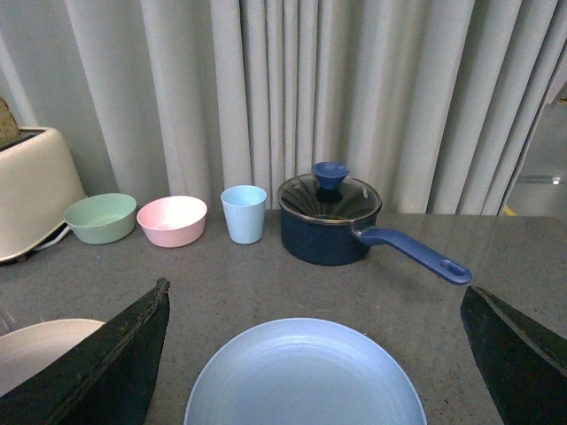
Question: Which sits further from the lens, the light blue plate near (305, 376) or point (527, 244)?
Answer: point (527, 244)

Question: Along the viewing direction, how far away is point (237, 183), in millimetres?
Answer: 675

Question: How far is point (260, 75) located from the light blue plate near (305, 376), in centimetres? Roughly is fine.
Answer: 44

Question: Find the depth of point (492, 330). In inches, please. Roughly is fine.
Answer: 3

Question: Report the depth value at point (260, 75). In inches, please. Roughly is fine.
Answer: 22

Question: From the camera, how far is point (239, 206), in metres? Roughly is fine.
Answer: 0.55

